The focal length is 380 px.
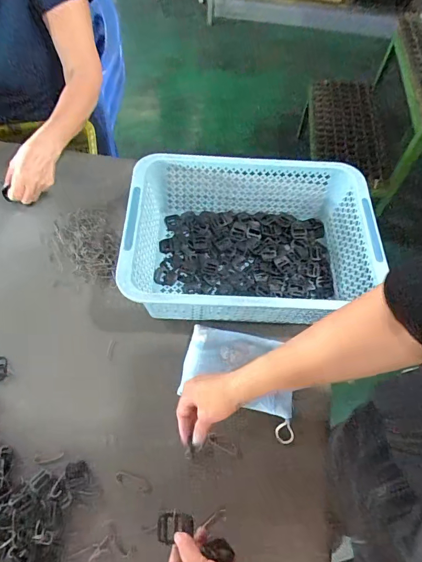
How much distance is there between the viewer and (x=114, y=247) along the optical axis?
70.5 cm

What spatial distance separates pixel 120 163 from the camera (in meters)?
0.865

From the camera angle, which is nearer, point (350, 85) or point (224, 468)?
point (224, 468)

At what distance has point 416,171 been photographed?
1.354 metres

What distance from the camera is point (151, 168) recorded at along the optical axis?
0.664 metres

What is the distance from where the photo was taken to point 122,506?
481mm

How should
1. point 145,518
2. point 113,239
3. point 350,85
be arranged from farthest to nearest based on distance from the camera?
point 350,85, point 113,239, point 145,518

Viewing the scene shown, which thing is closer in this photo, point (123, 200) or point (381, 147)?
point (123, 200)

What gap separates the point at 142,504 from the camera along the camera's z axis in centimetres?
48.4

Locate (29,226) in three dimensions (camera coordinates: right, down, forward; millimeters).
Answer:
(-339, -100, 712)

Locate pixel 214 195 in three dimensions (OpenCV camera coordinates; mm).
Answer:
(7, -160, 727)

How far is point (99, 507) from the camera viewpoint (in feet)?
1.572

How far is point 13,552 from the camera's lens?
438mm

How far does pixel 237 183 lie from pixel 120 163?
30.9cm

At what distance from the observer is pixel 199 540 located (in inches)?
15.36

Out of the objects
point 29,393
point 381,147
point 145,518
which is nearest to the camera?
point 145,518

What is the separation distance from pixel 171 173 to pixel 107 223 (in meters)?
0.154

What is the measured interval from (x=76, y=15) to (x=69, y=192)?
32.9 cm

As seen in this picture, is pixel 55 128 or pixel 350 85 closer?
pixel 55 128

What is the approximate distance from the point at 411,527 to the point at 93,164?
2.690 ft

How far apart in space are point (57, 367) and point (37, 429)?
9.6 centimetres

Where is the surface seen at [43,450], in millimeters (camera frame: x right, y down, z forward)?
(-231, 233, 510)

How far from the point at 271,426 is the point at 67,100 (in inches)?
32.64
